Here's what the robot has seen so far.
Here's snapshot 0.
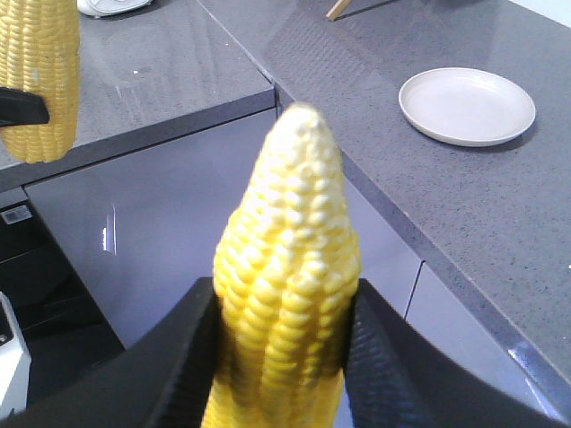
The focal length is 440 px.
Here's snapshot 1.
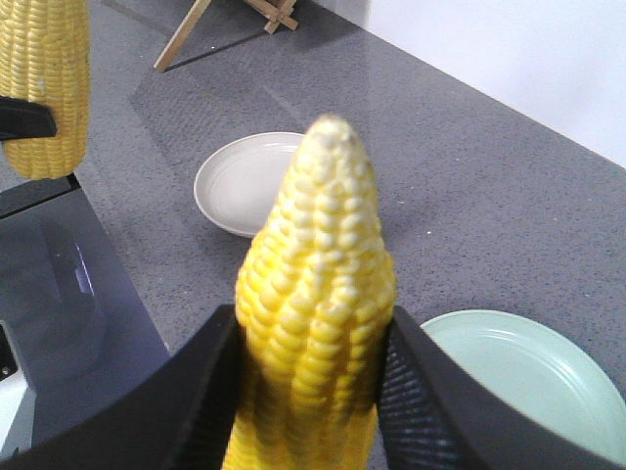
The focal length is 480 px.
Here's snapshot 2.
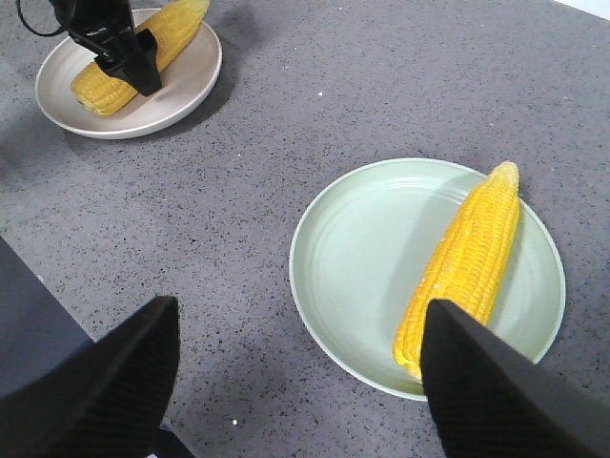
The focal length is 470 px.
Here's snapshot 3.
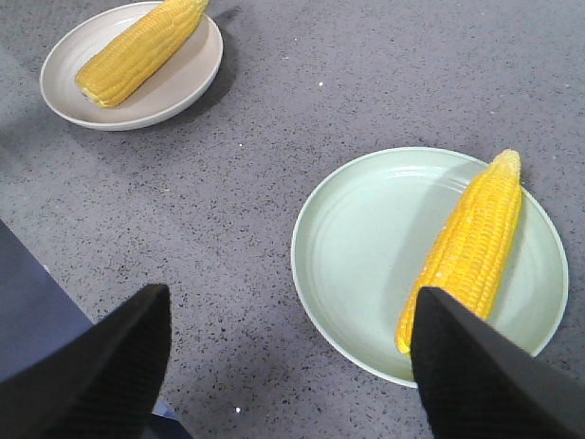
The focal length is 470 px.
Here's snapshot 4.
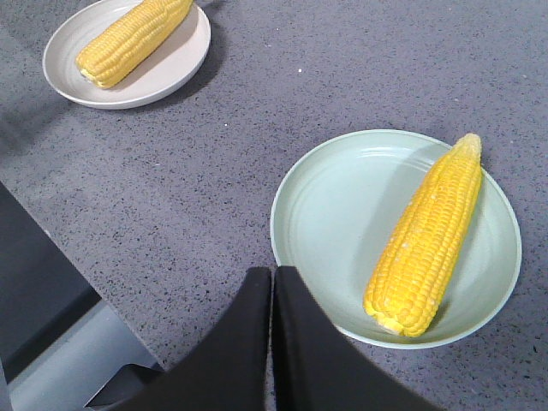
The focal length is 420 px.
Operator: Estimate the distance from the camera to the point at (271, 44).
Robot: 20.0 in
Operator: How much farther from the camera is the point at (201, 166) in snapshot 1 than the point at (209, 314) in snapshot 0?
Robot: 22.8 in
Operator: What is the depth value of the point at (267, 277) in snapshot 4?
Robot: 4.3 in
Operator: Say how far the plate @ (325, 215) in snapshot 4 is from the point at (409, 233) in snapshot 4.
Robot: 3.1 in
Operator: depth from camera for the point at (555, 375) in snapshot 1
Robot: 16.9 in
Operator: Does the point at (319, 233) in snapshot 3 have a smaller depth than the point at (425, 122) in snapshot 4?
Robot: Yes
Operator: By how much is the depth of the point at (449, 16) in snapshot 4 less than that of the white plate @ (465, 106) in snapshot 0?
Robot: 8.8 in
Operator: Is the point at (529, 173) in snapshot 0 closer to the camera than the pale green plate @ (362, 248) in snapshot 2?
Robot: No
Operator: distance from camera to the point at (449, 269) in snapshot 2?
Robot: 12.4 in
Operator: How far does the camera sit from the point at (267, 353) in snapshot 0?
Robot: 4.2 in
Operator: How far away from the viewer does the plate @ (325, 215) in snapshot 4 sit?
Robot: 14.5 in
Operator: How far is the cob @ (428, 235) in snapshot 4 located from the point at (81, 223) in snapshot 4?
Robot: 11.9 in
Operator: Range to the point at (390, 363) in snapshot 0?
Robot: 3.1 in
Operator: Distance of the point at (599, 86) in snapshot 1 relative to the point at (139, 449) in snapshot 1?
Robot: 28.0 in
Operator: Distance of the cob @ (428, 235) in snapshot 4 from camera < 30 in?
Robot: Yes
